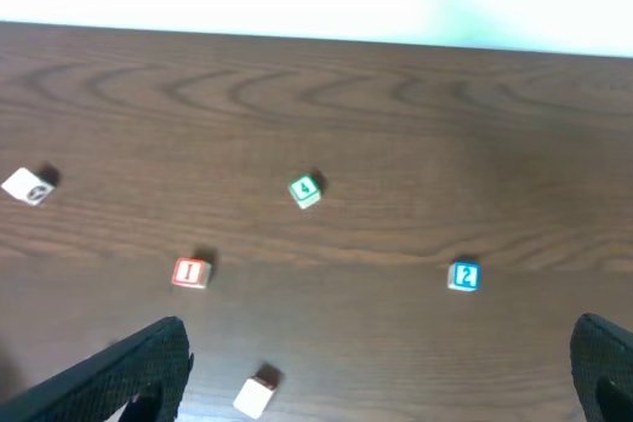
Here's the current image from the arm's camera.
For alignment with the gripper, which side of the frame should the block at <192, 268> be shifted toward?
right
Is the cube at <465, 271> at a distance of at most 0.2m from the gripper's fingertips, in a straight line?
no
